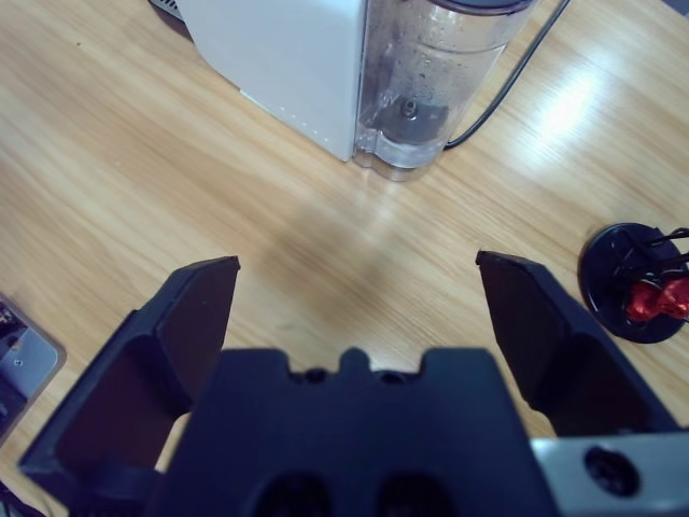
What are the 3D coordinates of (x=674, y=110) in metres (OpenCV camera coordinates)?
(0.348, -0.177, 0.331)

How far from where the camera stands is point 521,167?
0.308 metres

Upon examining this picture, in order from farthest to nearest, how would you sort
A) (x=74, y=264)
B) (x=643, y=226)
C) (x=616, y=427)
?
(x=643, y=226), (x=74, y=264), (x=616, y=427)

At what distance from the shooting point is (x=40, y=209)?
27.4 centimetres

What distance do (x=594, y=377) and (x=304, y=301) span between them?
22.4 cm

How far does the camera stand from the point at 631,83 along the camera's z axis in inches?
13.14

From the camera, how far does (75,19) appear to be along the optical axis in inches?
12.26

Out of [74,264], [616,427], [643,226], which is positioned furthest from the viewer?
[643,226]

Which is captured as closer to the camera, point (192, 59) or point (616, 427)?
point (616, 427)

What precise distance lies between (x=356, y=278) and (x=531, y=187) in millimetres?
189

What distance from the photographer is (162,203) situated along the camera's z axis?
0.281 metres

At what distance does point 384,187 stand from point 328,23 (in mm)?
145

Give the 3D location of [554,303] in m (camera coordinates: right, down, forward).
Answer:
(0.050, 0.007, 0.079)

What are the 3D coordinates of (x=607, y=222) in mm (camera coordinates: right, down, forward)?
(242, -49, 303)

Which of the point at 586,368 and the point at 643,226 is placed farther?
the point at 643,226

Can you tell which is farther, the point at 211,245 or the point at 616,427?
the point at 211,245

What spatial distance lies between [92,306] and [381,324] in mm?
240

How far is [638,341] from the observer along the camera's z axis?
276 mm

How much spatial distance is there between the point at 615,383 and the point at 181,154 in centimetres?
33.5

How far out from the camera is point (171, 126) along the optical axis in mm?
295

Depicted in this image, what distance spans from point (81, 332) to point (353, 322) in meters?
0.222

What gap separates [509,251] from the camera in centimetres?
29.2

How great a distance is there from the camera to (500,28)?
0.480 feet
